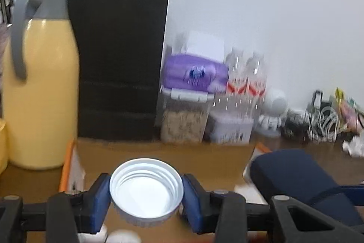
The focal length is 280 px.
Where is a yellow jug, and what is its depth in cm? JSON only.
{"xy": [41, 93], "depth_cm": 41.7}
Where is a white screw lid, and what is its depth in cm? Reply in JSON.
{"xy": [146, 193], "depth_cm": 13.4}
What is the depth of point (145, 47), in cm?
56.3
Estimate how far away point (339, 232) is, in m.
0.061
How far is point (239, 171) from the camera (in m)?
0.490
